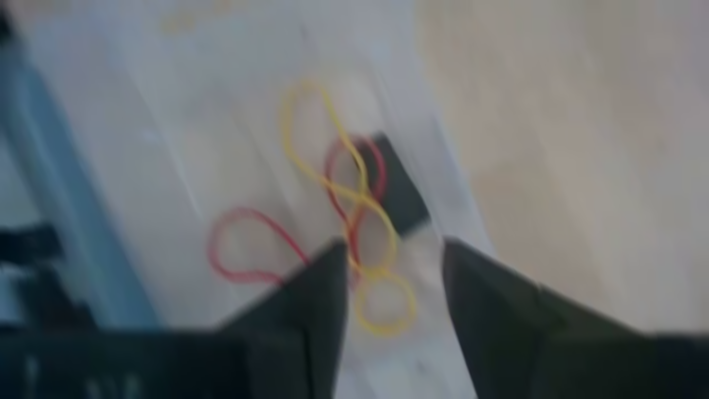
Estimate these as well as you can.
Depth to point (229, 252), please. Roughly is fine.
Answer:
The depth is 199 millimetres.
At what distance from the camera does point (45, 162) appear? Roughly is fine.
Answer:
Roughly 191 millimetres.
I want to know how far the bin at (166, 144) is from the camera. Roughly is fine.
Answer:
Roughly 196 millimetres from the viewpoint.
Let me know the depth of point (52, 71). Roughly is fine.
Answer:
Roughly 195 millimetres from the viewpoint.
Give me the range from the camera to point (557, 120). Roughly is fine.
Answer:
That's 199 millimetres.
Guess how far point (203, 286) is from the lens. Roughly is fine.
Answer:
Roughly 200 millimetres.
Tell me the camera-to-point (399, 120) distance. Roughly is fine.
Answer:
Maybe 198 millimetres.
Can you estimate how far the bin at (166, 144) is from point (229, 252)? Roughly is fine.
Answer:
~68 millimetres
